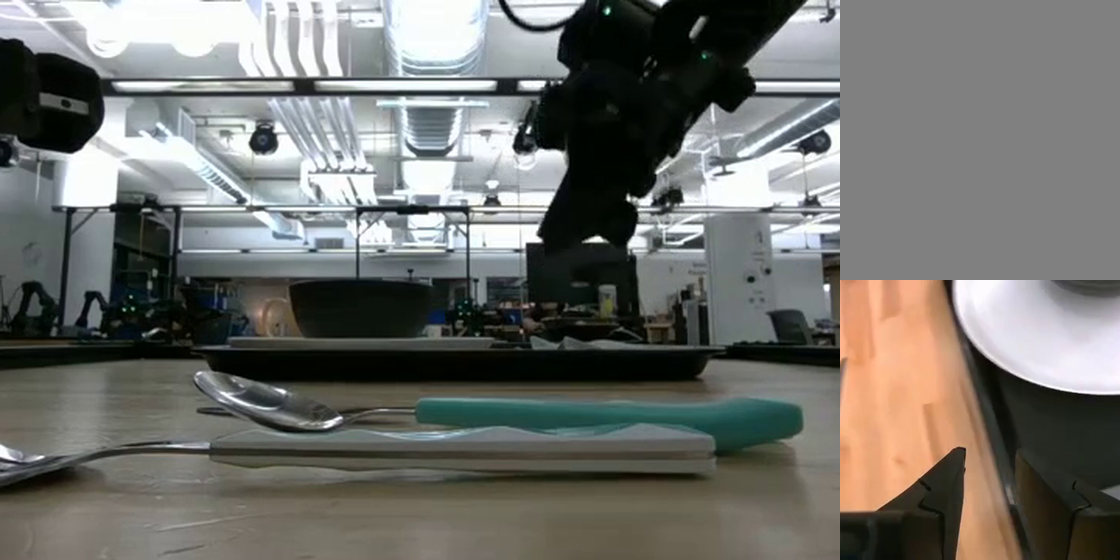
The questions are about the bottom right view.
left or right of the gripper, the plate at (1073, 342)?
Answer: right
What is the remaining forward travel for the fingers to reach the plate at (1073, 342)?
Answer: around 132 mm
